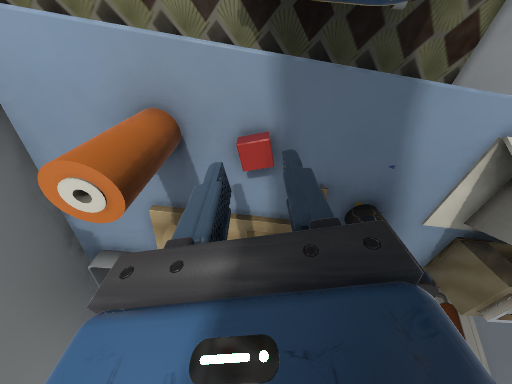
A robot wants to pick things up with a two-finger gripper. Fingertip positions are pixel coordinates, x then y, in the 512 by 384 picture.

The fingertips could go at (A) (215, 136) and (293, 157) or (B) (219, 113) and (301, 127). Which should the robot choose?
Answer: A

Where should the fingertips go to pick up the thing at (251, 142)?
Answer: [[229, 153], [283, 144]]

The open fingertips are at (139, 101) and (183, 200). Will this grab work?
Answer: No

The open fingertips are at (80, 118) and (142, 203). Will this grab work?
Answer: Yes

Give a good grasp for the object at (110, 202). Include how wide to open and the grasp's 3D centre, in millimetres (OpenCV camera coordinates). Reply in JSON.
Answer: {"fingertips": [[64, 126], [155, 199]], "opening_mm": 63, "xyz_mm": [-89, -16, 126]}

